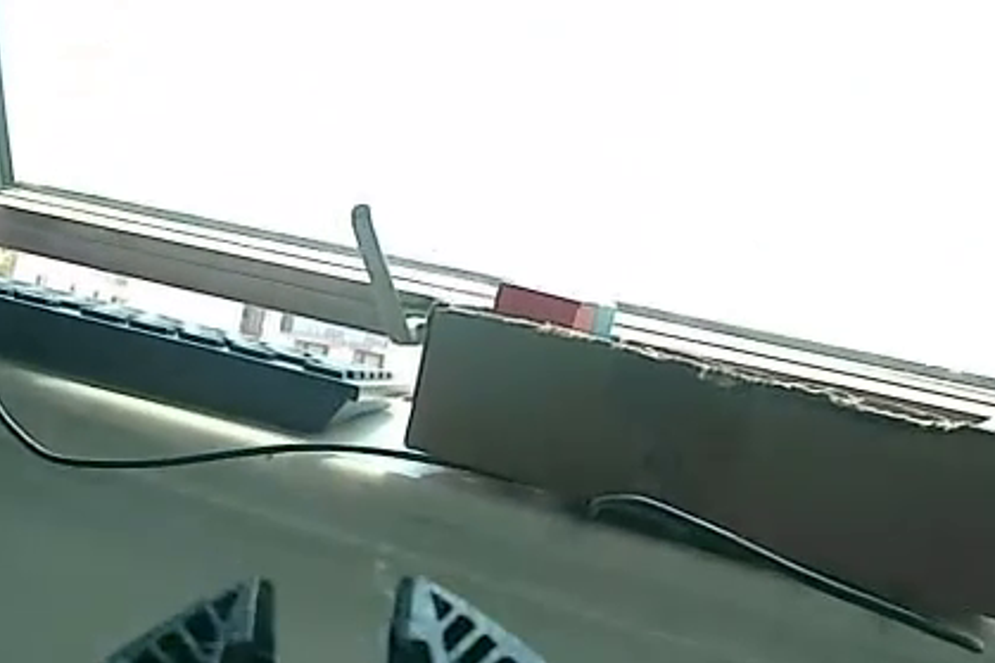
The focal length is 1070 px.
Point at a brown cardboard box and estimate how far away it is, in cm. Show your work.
Position in the image: (939, 512)
Edges: (726, 529), (760, 376)
Span in pixels = √((760 − 726)² + (529 − 376)²) = 157 px
Real span ≈ 4.5 cm
Depth = focal length × real span ÷ span in pixels = 1070 × 4.5 ÷ 157 = 30.7 cm
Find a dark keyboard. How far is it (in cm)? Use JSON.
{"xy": [115, 345], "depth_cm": 37.7}
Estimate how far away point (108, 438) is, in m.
0.36
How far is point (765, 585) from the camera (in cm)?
30.1
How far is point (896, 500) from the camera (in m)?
0.28
